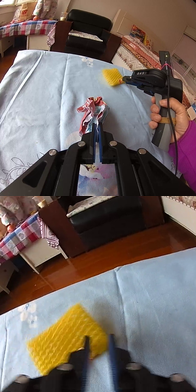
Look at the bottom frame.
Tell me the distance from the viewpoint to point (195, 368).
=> approx. 8.8cm
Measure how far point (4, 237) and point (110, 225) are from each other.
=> approx. 101.0cm
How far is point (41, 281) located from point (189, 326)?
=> approx. 136.6cm
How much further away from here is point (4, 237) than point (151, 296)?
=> approx. 98.4cm
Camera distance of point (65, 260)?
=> approx. 133.3cm
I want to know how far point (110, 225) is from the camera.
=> approx. 104.6cm
